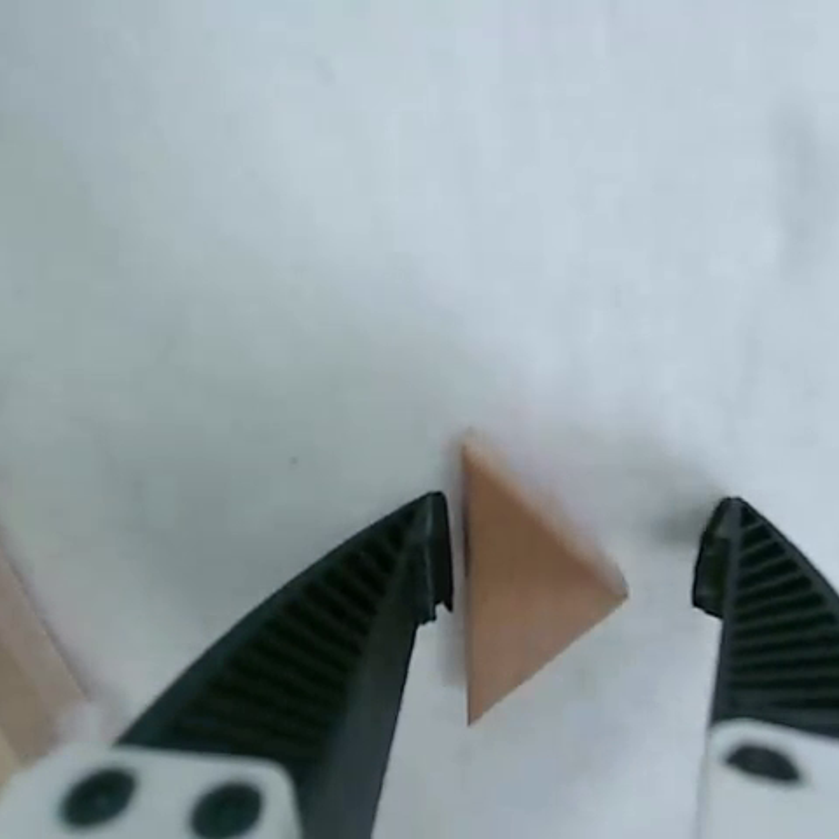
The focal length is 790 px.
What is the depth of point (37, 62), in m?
0.105
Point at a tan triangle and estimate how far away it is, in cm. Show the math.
Location: (521, 596)
Edge pixels: (461, 579), (618, 570)
Span in pixels = sqrt((618 - 461)**2 + (579 - 570)**2) = 157 px
Real span ~ 2.5 cm
Depth = focal length * real span / span in pixels = 790 * 2.5 / 157 = 12.6 cm
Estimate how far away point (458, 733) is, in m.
0.133
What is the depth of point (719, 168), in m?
0.103
